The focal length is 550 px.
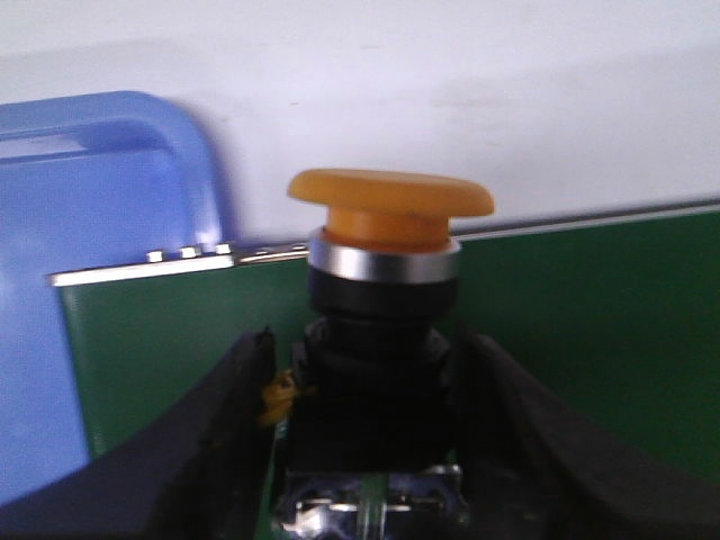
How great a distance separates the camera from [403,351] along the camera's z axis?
0.107m

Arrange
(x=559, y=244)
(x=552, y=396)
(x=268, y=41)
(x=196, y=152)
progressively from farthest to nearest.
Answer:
(x=268, y=41)
(x=196, y=152)
(x=559, y=244)
(x=552, y=396)

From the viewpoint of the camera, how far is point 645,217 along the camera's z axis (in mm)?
211

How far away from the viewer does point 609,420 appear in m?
0.213

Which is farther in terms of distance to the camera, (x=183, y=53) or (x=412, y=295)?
(x=183, y=53)

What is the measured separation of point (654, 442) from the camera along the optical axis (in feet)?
0.698

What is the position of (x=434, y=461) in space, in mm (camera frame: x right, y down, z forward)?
(14, 42, 109)

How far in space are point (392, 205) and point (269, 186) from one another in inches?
7.22

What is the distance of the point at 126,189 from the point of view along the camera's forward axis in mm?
281

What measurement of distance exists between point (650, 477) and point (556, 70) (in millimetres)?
235

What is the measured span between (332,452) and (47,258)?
24.4cm

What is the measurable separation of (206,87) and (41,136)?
80 mm

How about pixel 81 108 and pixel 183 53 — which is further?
pixel 183 53

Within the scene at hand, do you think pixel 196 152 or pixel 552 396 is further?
pixel 196 152

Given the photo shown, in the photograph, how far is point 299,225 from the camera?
0.276 metres

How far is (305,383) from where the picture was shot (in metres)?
0.109

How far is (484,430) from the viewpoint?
100 mm

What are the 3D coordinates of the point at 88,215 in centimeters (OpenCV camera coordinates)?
(-14.0, -1.5, 28.5)

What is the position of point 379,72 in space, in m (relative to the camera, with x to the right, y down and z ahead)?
(0.009, -0.085, 0.273)

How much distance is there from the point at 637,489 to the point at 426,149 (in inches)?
8.67

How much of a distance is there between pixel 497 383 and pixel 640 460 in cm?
2.7

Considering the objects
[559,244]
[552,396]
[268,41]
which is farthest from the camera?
[268,41]

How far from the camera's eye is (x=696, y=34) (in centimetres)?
26.3
